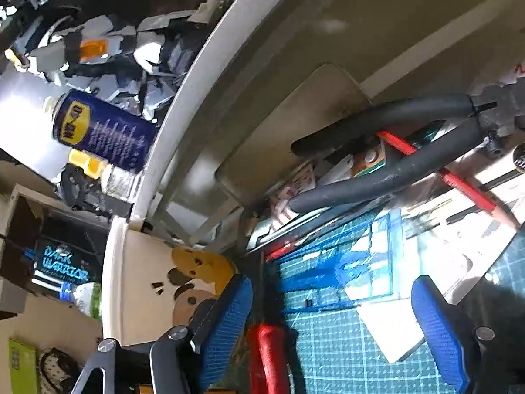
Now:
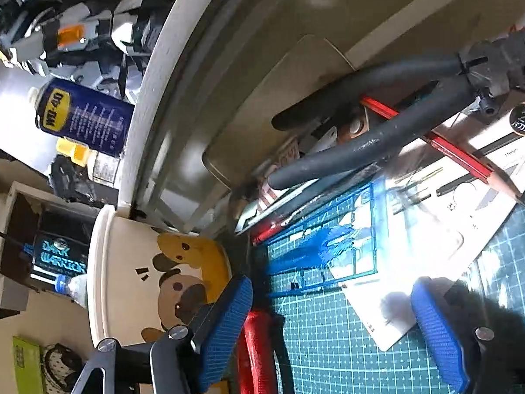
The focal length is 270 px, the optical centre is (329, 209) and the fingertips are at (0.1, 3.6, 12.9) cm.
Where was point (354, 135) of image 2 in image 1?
[369, 164]
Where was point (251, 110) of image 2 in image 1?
[265, 132]
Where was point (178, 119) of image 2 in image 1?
[190, 136]
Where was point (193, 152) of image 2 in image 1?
[203, 169]
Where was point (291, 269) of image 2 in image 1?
[305, 287]
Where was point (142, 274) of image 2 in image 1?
[157, 288]
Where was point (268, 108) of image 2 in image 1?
[282, 131]
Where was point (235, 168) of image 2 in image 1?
[246, 187]
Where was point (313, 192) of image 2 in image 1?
[329, 216]
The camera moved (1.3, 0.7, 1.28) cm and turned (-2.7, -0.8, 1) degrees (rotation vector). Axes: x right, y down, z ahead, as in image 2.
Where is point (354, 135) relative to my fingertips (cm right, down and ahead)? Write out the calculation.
Match in image 1: (369, 164)
Lens distortion: small
With the camera's turn undone = (369, 164) rotated by (2.7, 0.8, -1) degrees = (372, 150)
Shift in x = 372 - 354 = 18 px
Pixels from centre = 372 - 329 = 43 px
Depth = (focal length * move right - pixels from centre * move ahead) / shift = (270 * 1.3 - 43 * 1.28) / 18 = (351 - 55.04) / 18 = 295.96 / 18 = 16.4 cm
Right of the camera ~ 1.6 cm
Down from the camera ~ -4.7 cm
From the fingertips = (right, down, depth) - fingertips = (1.6, -4.7, 16.4) - (0.1, 3.6, 12.9) = (1.5, -8.3, 3.5) cm
Between the fingers? no
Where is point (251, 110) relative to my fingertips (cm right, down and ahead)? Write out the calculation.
Match in image 1: (265, 132)
Lens distortion: too large to triangulate
Estimated depth ~ 21.6 cm
Right of the camera ~ -6.8 cm
Down from the camera ~ -8.6 cm
From the fingertips = (right, down, depth) - fingertips = (-6.8, -8.6, 21.6) - (0.1, 3.6, 12.9) = (-6.9, -12.2, 8.7) cm
Between the fingers? no
